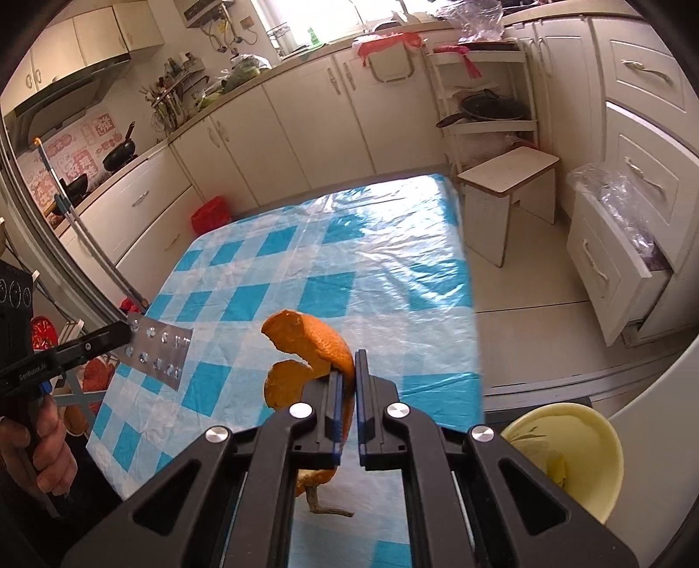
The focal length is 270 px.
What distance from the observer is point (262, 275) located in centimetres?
33.0

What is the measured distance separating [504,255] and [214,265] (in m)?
0.750

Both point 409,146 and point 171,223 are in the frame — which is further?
point 171,223

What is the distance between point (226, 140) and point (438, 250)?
144.6 cm

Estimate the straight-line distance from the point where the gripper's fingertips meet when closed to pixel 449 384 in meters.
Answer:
0.076

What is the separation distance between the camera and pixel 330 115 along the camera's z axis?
1.046 m

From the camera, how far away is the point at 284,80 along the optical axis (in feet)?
3.035

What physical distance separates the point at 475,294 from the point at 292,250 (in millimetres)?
568

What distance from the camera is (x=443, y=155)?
108.9 centimetres

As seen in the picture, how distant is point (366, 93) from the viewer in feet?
3.072

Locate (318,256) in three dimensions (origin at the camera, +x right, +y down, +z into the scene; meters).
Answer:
(-0.037, -0.043, 0.314)

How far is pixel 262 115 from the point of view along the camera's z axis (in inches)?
42.30

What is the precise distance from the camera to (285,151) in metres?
1.225

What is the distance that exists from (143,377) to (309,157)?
1.258 metres

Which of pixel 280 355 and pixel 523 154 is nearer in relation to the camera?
pixel 280 355

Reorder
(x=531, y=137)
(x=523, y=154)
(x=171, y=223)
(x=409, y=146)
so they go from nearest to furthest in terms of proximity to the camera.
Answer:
(x=523, y=154) < (x=531, y=137) < (x=409, y=146) < (x=171, y=223)

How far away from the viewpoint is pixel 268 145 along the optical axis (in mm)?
1208

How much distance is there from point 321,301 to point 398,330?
0.087 metres

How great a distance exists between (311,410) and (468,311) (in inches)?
6.25

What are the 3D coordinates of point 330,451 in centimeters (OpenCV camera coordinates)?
(-0.5, 4.3, 6.4)

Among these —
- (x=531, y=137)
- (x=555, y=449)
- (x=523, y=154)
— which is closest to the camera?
(x=555, y=449)

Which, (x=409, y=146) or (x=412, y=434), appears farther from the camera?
(x=409, y=146)

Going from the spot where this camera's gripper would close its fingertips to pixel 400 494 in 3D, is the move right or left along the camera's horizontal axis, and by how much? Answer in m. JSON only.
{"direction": "right", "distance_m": 0.029}

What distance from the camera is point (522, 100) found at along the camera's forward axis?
0.695 m

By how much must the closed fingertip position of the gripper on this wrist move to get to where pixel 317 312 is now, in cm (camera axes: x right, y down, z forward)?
(-3.1, -1.8, 12.3)

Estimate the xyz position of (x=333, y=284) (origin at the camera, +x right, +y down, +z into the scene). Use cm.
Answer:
(-1.6, -0.9, 27.1)

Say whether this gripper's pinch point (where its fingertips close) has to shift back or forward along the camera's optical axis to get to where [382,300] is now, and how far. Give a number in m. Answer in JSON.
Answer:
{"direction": "forward", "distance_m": 0.106}
